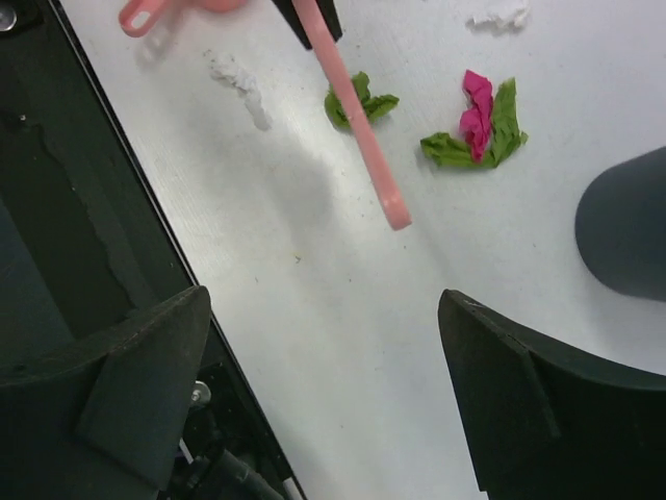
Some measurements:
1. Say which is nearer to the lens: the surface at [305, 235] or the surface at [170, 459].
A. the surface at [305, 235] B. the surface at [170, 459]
B. the surface at [170, 459]
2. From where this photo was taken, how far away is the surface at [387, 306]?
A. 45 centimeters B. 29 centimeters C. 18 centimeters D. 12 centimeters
A. 45 centimeters
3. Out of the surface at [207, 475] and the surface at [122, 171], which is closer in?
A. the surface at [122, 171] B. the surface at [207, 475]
B. the surface at [207, 475]
